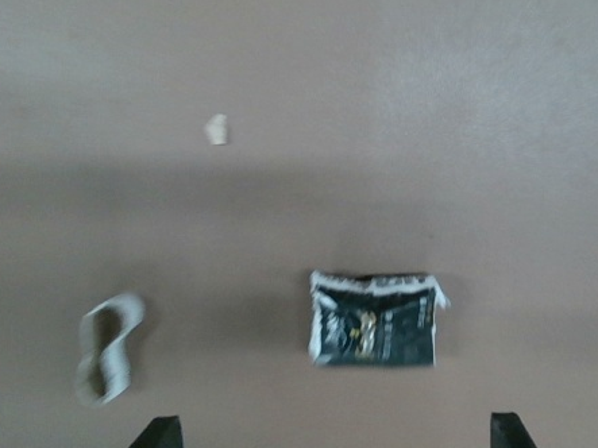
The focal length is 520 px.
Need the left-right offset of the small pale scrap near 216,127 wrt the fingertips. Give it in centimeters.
Estimate: 8.1 cm left.

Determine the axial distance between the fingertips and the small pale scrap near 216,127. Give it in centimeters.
Approximately 16.3 cm.

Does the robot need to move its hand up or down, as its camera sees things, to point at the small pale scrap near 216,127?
Move up in the image.

